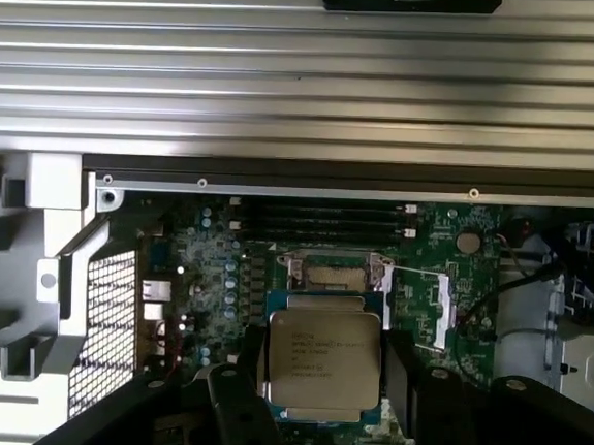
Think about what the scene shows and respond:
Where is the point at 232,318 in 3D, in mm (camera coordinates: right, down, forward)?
(-58, 86, 365)

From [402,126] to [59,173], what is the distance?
0.928ft

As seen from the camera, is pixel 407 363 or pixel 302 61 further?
pixel 302 61

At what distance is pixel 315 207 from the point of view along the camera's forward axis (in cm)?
35.6

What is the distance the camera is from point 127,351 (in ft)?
1.049

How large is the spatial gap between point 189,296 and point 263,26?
10.19 inches

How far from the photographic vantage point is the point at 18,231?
0.377 m

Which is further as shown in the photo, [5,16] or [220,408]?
[5,16]

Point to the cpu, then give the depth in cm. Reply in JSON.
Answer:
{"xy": [323, 360], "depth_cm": 13.8}

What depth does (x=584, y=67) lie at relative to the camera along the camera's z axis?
0.365 meters

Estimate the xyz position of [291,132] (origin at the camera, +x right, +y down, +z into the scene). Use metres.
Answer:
(-0.005, -0.083, 0.377)

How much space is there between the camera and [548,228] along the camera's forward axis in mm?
363

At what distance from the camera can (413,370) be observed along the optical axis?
111 millimetres

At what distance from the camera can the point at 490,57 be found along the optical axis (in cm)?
36.9

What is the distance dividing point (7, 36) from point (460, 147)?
43.3 centimetres

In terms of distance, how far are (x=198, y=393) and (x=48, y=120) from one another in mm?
371

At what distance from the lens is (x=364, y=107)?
0.375 metres

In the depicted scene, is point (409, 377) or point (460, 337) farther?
point (460, 337)
